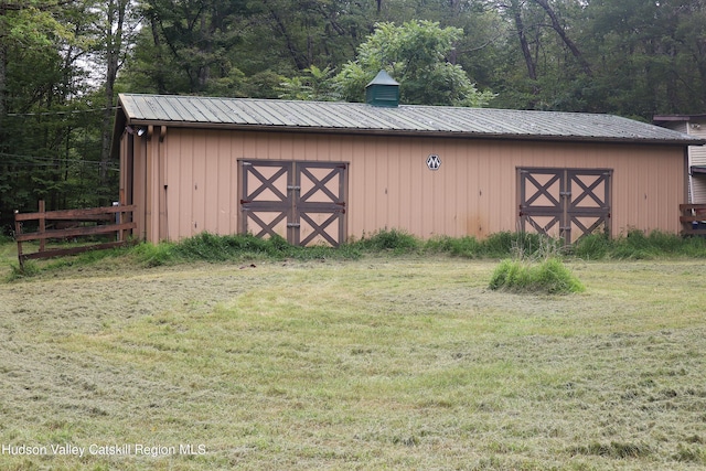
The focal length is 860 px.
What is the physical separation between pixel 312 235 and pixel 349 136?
79.8 inches

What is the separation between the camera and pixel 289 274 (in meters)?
12.3

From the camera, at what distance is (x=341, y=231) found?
16328 millimetres

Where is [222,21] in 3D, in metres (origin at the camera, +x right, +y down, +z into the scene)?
(-4.87, -7.97, 32.00)

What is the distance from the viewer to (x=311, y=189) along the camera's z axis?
638 inches

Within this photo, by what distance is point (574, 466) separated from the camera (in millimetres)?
4203

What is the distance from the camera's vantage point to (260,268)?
13273mm

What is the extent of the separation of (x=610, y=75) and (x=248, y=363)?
93.1 feet

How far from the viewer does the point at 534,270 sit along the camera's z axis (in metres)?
10.1

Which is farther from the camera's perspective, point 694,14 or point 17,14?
point 694,14

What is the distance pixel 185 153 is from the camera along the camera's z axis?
15.4m

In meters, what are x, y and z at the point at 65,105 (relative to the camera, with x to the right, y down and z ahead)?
(-9.94, -4.50, 29.72)

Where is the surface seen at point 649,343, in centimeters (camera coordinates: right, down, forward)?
(230, 84, 666)

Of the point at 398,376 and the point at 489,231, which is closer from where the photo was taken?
the point at 398,376

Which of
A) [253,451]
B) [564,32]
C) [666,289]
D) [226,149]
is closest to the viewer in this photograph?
[253,451]

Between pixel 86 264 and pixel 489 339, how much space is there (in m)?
8.53

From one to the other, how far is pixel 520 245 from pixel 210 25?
20.3 meters

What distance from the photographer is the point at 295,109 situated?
17.8m

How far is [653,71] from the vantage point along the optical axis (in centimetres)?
3092

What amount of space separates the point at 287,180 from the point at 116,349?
9174mm

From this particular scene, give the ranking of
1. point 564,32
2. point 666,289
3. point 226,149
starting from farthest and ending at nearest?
point 564,32, point 226,149, point 666,289

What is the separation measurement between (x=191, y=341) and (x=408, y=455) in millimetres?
3475
